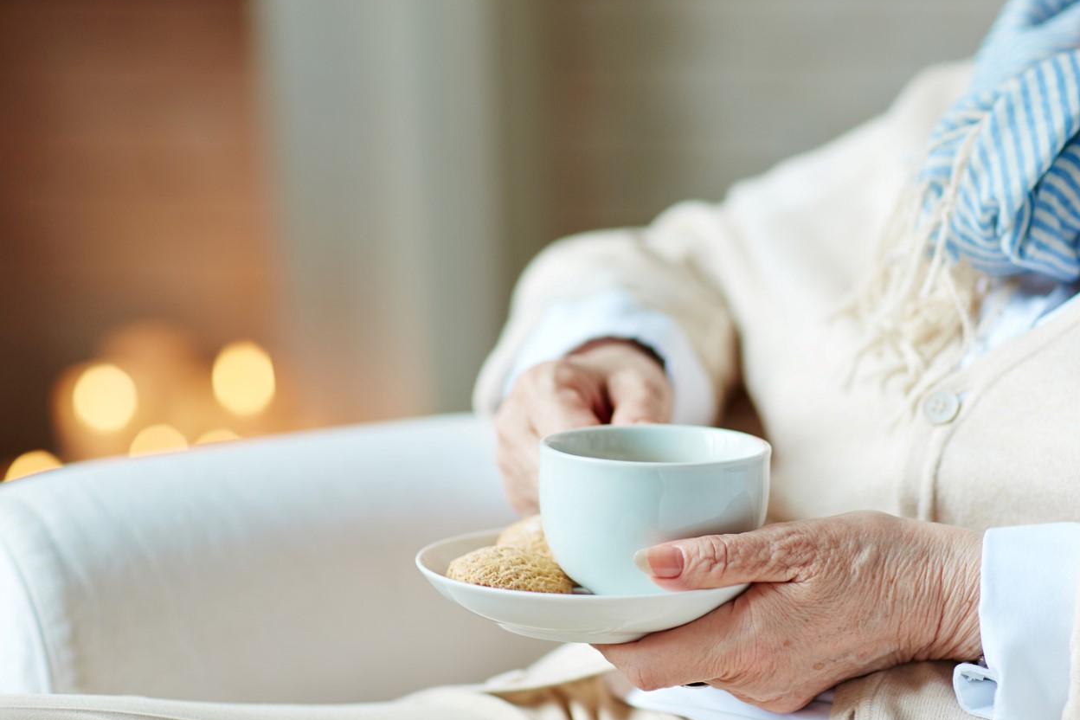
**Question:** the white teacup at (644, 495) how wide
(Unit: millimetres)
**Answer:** About 104 millimetres.

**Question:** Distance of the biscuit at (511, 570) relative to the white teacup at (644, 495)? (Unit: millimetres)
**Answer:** About 78 millimetres.

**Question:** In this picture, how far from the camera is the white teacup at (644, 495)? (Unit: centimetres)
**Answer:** About 80.7 centimetres.

